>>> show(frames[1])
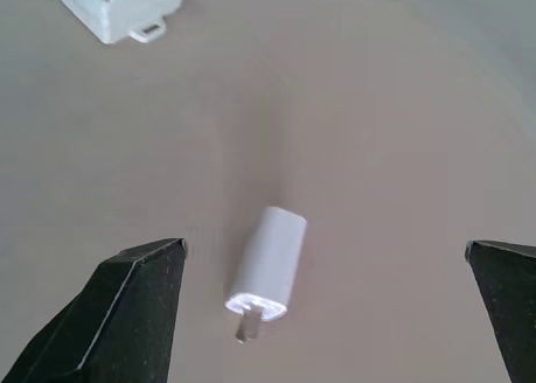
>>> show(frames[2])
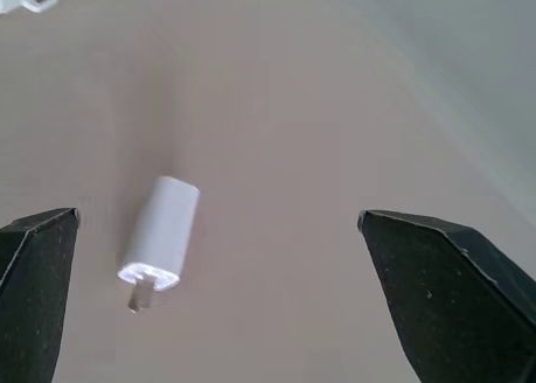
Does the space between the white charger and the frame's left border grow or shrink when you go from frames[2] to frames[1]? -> grow
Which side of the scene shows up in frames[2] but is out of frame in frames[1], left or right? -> right
